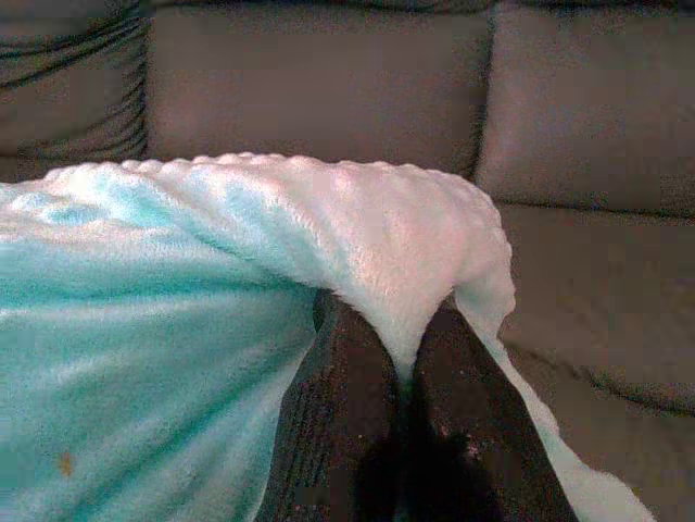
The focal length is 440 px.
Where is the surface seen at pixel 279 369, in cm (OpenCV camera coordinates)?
(-1.6, 2.5, 9.7)

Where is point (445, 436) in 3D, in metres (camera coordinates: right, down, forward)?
(0.013, 0.025, 0.060)

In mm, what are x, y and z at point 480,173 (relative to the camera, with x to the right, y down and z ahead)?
(198, -128, 660)

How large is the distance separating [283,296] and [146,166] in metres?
0.064

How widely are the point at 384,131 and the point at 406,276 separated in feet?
1.966

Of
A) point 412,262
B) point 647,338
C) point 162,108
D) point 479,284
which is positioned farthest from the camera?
point 162,108

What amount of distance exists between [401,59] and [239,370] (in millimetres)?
619

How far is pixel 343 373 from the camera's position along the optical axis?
0.209 ft

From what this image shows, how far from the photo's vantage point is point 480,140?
0.654 meters

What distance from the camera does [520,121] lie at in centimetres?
62.1

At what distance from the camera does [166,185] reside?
4.33 inches

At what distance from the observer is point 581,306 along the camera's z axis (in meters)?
0.486

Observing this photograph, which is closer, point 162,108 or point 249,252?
point 249,252

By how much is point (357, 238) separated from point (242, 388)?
4.2 cm

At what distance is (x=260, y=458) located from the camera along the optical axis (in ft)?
0.277

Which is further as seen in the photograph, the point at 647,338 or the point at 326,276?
the point at 647,338

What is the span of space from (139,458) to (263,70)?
642 millimetres

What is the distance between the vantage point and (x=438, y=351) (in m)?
0.068

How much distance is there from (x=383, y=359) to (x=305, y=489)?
0.87 inches

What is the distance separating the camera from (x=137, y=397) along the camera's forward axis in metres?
0.086

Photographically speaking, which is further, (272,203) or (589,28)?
(589,28)

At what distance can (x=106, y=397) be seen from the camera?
0.083 meters

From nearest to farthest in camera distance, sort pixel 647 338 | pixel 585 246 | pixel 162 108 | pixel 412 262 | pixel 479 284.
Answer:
pixel 412 262 → pixel 479 284 → pixel 647 338 → pixel 585 246 → pixel 162 108
